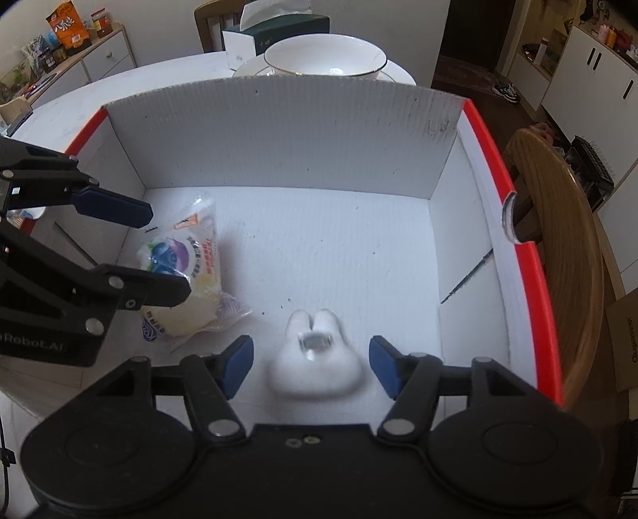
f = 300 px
Input: Tell me how far into the scene the white bowl at (327, 56) sits, measured from the camera.
Output: About 0.250m.
Input: Am I right that the white bunny-shaped toy at (316, 360) is closer to the camera than the point at (162, 43), or not? (Y/N)
Output: Y.
Input: Need to know how much deeper the point at (131, 315) is than the point at (533, 303).
Output: About 0.103m.
Input: How far back from the lens is the white cardboard box at (280, 135)?
Output: About 0.203m.
Input: How far does the camera sit from the point at (202, 380)?
Output: About 0.077m.
